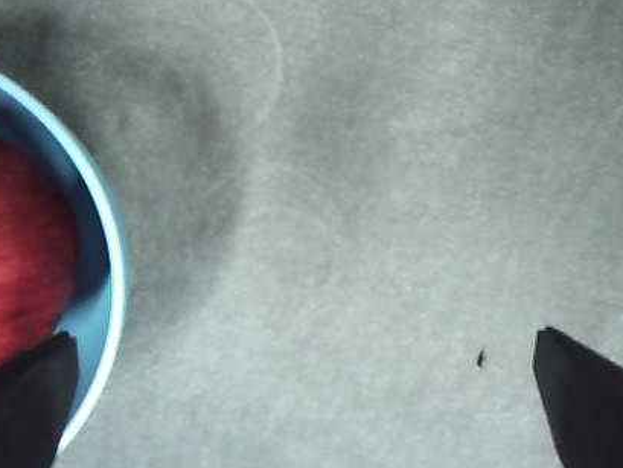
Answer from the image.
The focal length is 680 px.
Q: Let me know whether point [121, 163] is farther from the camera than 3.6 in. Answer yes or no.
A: Yes.
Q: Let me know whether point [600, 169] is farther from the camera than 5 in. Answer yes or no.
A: Yes.
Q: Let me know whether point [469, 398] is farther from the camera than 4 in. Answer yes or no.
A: Yes.
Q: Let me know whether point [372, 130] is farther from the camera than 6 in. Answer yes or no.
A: Yes.
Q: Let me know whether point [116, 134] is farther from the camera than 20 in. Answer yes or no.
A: No.
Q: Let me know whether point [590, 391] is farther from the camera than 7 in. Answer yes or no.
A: No.
